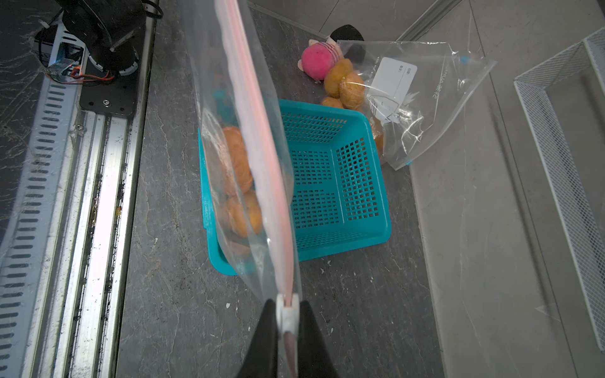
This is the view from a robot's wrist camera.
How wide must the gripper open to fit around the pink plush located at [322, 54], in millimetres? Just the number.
78
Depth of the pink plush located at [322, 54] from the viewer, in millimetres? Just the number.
511
